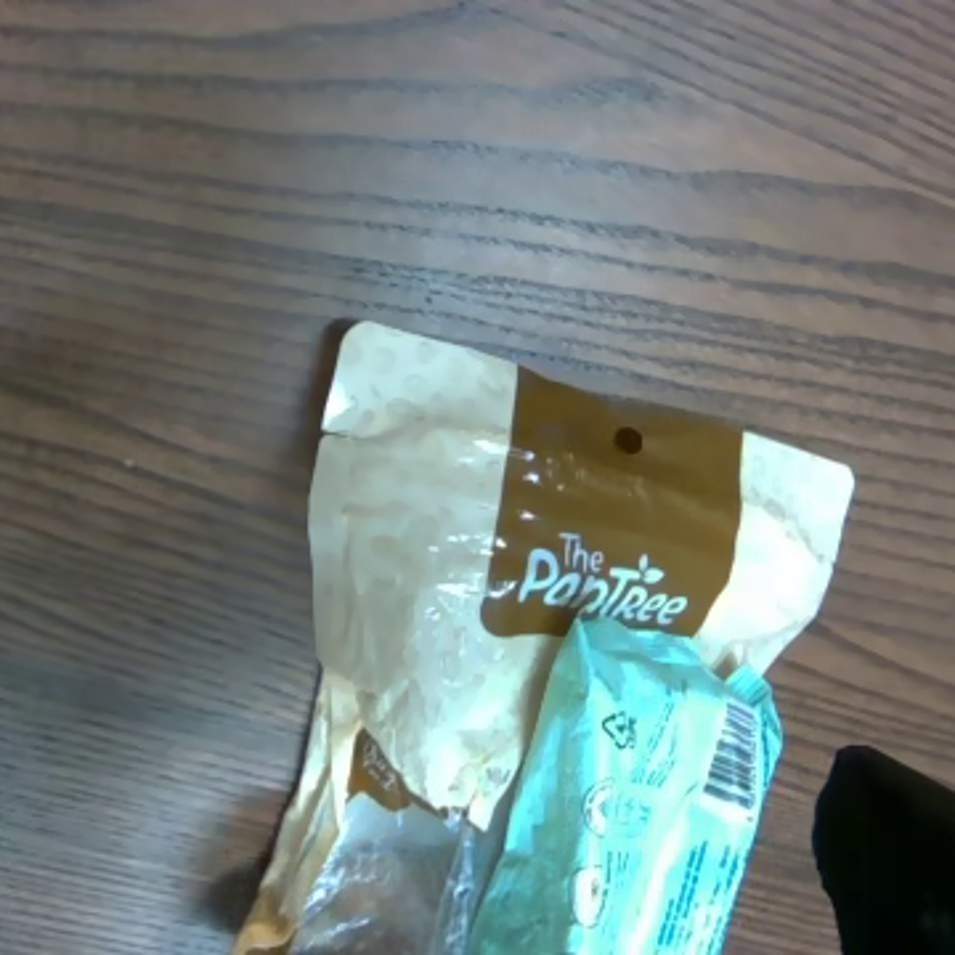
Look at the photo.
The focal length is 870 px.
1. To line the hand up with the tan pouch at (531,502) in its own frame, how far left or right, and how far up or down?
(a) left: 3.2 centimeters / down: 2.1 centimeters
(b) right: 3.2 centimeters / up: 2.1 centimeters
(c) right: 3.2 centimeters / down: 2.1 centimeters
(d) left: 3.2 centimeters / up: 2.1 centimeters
(c) right: 3.2 centimeters / down: 2.1 centimeters
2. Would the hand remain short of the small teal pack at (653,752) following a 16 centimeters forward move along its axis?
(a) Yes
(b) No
(b) No
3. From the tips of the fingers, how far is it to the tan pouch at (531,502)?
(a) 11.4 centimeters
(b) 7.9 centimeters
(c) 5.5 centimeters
(a) 11.4 centimeters
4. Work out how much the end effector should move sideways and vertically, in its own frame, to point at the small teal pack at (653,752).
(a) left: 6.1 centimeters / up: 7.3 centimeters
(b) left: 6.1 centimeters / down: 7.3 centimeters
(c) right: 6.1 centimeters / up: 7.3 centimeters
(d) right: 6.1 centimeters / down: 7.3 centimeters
(d) right: 6.1 centimeters / down: 7.3 centimeters
